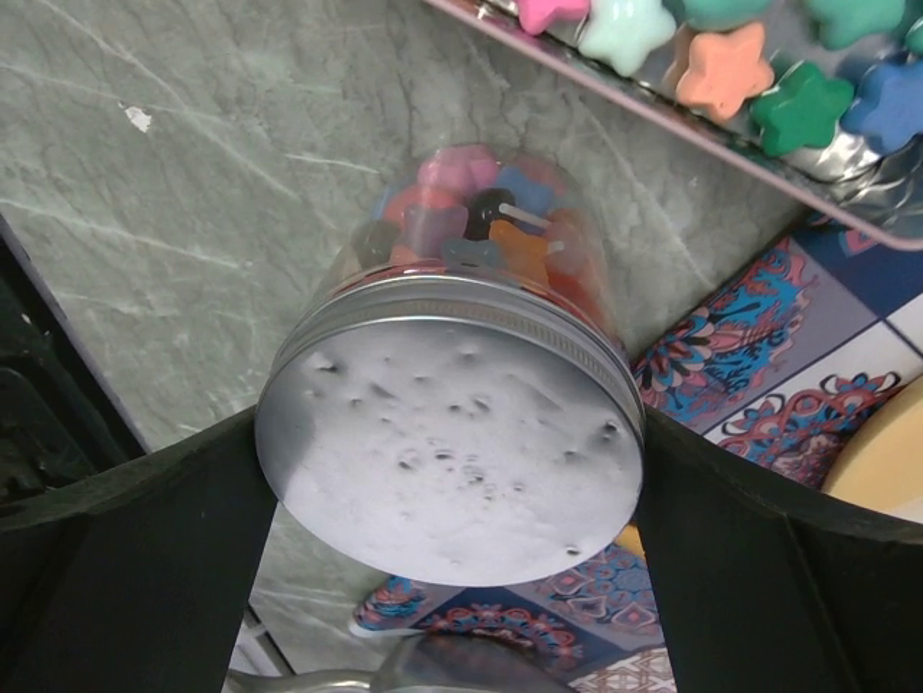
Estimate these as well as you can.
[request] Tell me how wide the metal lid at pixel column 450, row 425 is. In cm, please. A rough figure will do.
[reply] Somewhere near 8cm.
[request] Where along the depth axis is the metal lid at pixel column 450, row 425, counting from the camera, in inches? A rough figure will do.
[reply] I'd estimate 4in.
